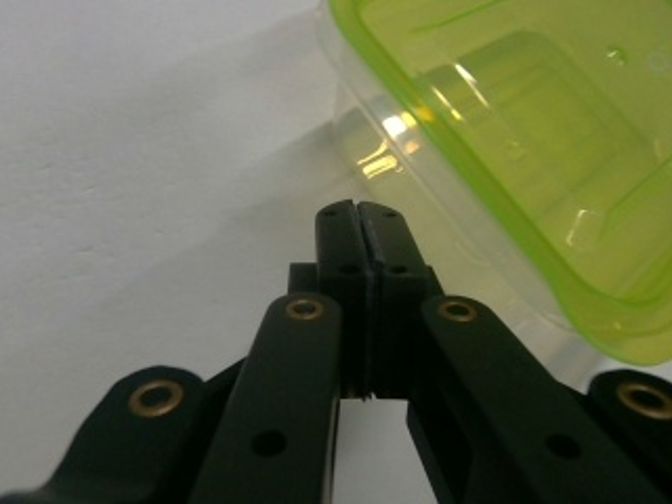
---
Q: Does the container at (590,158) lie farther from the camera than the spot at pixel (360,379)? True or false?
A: true
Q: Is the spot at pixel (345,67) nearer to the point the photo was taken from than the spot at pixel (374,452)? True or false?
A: false
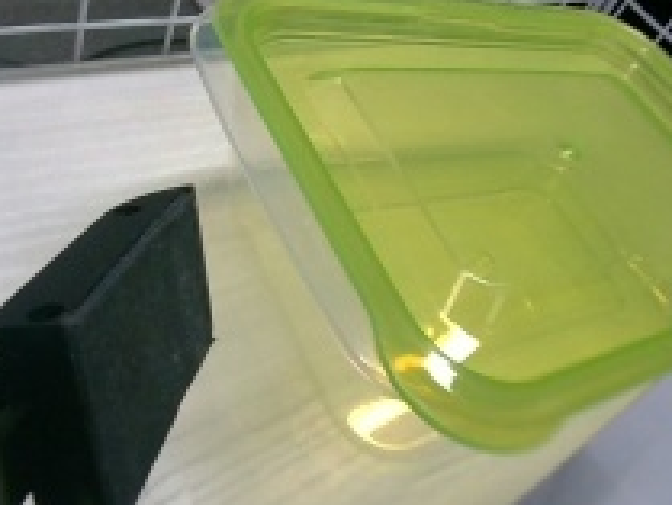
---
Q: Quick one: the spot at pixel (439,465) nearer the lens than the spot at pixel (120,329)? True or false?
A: false
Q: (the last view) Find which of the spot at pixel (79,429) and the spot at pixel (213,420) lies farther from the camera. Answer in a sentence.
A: In terms of distance to the camera, between the spot at pixel (79,429) and the spot at pixel (213,420) the larger belongs to the spot at pixel (213,420).
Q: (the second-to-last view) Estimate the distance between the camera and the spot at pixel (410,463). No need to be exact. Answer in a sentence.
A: The distance from the camera to the spot at pixel (410,463) is 116 mm.
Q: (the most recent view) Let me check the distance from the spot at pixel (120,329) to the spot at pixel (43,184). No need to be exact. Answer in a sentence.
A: Going straight from the spot at pixel (120,329) to the spot at pixel (43,184) covers 346 mm.
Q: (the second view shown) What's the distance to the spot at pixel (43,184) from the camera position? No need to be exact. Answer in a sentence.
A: The picture puts the spot at pixel (43,184) at a depth of 399 mm.
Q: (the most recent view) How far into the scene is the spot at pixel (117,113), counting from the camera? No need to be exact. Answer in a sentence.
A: The spot at pixel (117,113) is at a depth of 449 mm.
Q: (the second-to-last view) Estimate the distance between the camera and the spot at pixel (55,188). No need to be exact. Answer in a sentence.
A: The camera is separated from the spot at pixel (55,188) by 118 mm.
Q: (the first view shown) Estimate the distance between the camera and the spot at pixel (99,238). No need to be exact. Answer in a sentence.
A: The spot at pixel (99,238) is at a depth of 116 mm.
